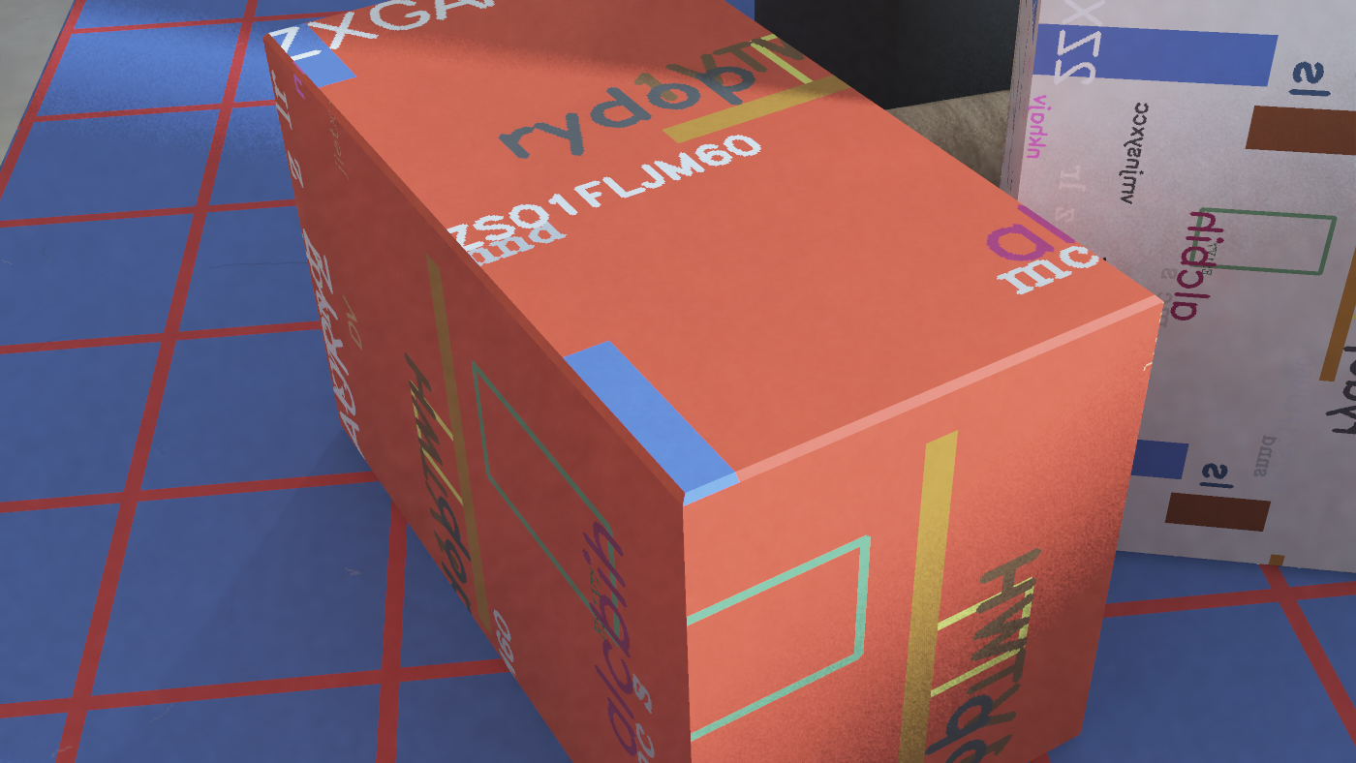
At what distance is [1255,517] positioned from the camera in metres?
0.251

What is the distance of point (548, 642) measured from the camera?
220mm

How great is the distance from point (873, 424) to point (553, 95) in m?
0.080

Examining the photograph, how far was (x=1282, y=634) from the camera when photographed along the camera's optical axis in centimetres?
24.7

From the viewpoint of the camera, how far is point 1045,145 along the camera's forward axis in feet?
0.715

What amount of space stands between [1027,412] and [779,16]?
205mm

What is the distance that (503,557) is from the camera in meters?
0.225

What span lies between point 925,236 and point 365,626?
0.111 meters

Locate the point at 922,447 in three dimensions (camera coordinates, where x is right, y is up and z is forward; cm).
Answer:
(2.6, -0.7, 17.6)

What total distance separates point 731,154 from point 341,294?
0.076 m

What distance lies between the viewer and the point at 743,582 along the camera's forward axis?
0.172 meters

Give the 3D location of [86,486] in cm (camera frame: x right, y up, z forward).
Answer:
(-10.1, -1.8, 28.0)

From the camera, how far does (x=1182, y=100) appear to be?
21.1 cm

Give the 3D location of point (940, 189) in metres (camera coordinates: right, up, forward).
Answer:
(0.033, 0.024, 0.204)

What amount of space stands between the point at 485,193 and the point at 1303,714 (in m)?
0.137

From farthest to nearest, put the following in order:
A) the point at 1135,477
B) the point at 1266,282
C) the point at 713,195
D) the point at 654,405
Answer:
the point at 1135,477 → the point at 1266,282 → the point at 713,195 → the point at 654,405

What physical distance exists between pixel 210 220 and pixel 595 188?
0.544 feet

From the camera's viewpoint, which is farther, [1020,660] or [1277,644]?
[1277,644]

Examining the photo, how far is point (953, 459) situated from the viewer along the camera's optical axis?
18.0 cm

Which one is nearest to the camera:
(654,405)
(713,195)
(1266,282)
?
(654,405)

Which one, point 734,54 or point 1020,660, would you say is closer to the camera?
point 1020,660

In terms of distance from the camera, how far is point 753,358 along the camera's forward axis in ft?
0.583
